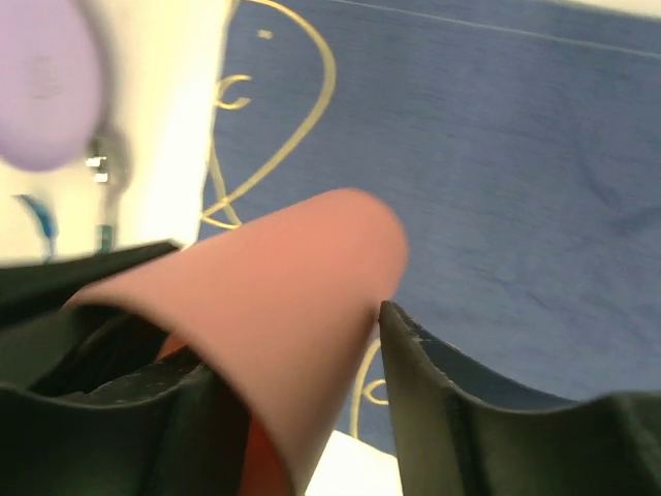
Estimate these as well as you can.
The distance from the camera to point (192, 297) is 10 centimeters.
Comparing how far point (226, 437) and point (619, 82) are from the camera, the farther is point (619, 82).
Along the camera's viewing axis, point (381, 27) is 31 centimeters out.
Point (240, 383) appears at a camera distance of 9 centimeters.
